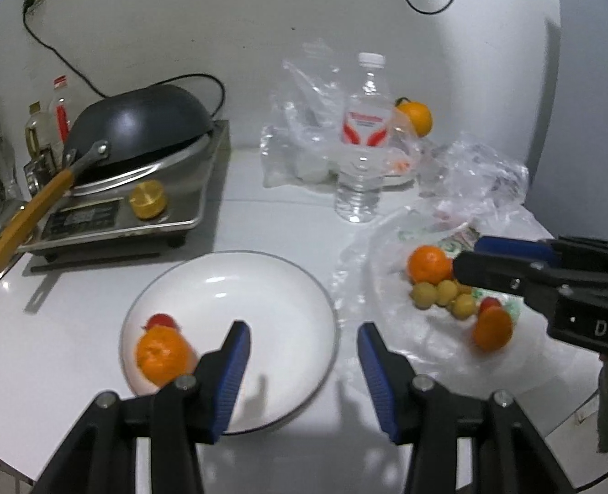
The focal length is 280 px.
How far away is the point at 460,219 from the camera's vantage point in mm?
308

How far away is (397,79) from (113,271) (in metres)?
0.711

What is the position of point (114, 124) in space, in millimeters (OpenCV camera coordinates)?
(-279, -185, 317)

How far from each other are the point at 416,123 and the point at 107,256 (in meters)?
0.628

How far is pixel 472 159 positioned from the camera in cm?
32.0

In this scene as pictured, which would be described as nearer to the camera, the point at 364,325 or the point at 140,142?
the point at 364,325

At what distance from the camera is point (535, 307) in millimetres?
88

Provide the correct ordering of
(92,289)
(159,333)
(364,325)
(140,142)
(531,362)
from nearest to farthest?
(364,325) < (159,333) < (531,362) < (92,289) < (140,142)

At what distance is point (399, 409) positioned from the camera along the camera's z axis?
6.7 centimetres

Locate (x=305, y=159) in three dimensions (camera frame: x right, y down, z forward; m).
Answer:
(0.003, -0.139, 0.428)

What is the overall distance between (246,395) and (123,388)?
0.360 ft

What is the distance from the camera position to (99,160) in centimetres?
30.8

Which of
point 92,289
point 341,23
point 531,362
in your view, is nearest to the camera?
point 531,362

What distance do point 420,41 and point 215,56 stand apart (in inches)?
19.49

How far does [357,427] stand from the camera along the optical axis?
0.545ft

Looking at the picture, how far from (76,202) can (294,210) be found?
1.022 feet

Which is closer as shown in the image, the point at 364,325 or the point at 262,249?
the point at 364,325

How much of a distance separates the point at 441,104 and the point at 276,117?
0.501 metres

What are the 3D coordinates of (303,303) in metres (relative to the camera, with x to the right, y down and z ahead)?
(-0.001, 0.049, 0.241)

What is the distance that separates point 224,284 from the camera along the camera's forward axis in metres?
0.262

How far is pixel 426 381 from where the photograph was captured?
74 mm

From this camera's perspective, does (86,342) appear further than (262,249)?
No

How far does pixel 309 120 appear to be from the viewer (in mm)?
386
